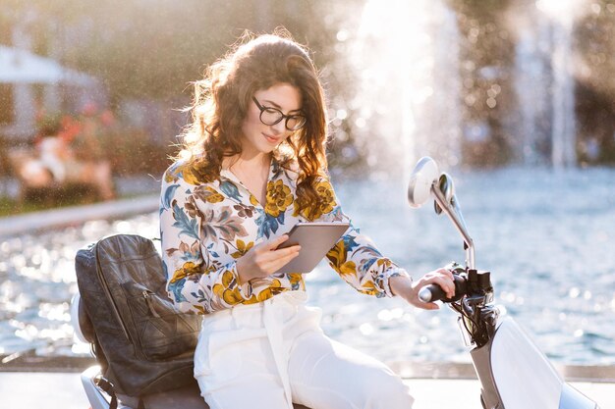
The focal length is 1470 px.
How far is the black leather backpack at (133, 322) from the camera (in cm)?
300.6
